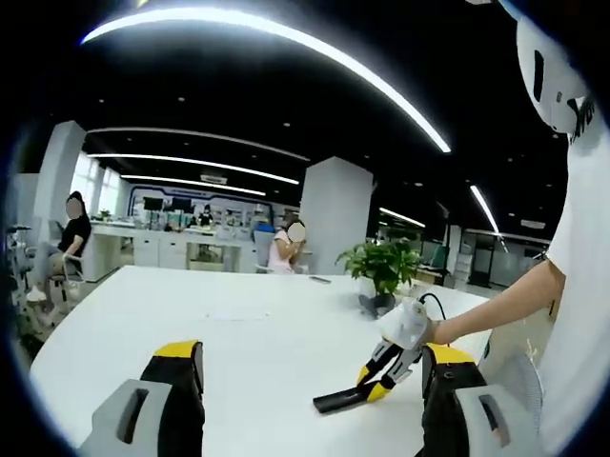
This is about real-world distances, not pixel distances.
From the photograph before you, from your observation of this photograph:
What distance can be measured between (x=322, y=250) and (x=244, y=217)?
2307mm

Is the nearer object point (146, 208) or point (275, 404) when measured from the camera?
point (275, 404)

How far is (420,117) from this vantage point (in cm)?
155.8

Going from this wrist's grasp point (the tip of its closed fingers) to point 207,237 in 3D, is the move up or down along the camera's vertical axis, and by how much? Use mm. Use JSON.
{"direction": "up", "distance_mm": 141}

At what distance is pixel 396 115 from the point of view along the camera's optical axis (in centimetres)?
189.0

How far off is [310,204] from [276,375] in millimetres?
3342

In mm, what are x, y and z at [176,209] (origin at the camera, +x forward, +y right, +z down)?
(3790, -3173, -789)

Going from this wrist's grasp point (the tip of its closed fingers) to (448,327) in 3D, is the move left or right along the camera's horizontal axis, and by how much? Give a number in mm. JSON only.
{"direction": "right", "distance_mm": 221}

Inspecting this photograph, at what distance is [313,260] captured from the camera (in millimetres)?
3241

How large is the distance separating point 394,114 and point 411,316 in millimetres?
2441

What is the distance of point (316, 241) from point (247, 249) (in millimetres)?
1175

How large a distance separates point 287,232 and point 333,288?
3.357 ft

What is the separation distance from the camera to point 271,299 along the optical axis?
2.599ft

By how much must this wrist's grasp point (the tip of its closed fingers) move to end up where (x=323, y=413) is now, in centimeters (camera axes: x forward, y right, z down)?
(12.9, 1.7, 23.9)

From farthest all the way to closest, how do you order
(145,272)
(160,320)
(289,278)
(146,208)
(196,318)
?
(146,208)
(289,278)
(145,272)
(196,318)
(160,320)

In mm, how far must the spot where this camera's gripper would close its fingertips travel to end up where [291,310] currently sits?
629

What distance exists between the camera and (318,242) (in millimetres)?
3224

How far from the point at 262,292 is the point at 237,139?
306.6 centimetres

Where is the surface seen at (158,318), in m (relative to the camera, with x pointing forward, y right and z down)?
(0.418, -0.447, 0.212)

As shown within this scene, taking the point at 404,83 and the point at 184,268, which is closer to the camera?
the point at 404,83

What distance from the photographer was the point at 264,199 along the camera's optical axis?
4.650 m

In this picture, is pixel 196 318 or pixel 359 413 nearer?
pixel 359 413

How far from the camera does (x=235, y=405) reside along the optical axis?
0.237 m

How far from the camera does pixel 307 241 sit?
3.458 m

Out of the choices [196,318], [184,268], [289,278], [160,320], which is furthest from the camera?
[184,268]

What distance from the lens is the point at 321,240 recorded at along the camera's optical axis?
10.437ft

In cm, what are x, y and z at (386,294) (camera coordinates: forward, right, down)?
(79.4, 30.0, 21.2)
